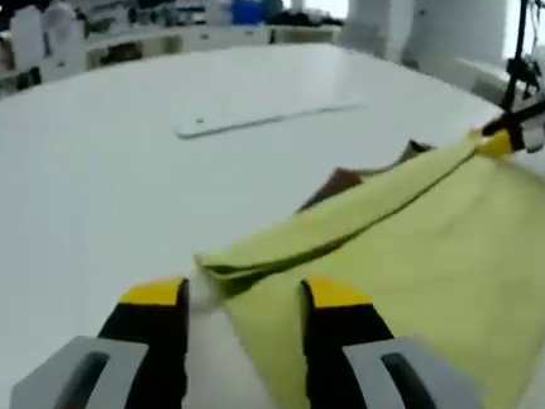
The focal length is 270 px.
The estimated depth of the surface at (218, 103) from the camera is 34.9 cm.
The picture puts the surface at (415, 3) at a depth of 302.3 cm.
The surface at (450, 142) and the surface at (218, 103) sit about 32.4 cm from each other.
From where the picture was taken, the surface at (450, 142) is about 29.1 cm away.
